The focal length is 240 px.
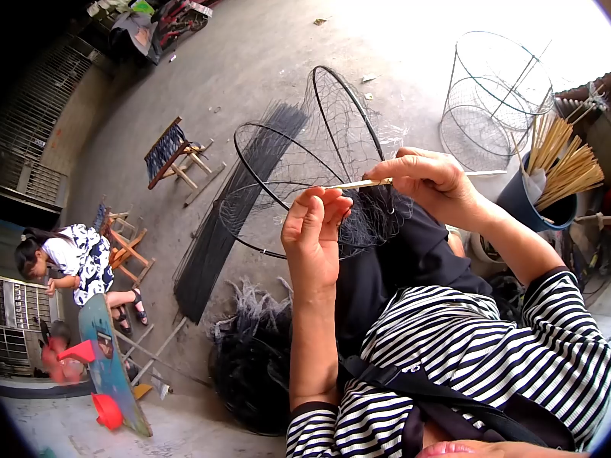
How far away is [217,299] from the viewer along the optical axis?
975mm

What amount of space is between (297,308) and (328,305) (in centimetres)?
4.2

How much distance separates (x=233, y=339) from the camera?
2.400 feet

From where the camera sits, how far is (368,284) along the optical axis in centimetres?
44.9

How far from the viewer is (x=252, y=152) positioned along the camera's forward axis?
105.7 centimetres

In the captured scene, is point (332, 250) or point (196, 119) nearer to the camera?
point (332, 250)

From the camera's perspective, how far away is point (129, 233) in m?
1.294

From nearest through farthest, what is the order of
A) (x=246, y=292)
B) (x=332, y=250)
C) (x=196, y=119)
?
1. (x=332, y=250)
2. (x=246, y=292)
3. (x=196, y=119)

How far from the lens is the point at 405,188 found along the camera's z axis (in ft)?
0.697

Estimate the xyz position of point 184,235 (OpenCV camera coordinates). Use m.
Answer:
(-0.630, 0.035, 1.117)

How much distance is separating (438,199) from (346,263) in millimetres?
292

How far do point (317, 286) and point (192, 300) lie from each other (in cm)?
94.6

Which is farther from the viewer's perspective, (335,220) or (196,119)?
(196,119)

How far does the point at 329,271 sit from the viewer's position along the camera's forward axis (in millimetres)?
285

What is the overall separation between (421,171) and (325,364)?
289 mm

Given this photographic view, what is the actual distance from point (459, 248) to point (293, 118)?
913 mm

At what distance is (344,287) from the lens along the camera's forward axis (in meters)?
0.472

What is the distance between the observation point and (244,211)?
3.212 ft

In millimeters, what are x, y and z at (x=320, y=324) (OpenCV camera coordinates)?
(19, 127, 296)

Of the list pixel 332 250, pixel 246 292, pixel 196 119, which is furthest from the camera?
pixel 196 119

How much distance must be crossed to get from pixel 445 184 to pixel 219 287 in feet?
3.244

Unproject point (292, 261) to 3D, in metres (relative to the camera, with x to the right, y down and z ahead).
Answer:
(-0.015, 0.039, 0.277)
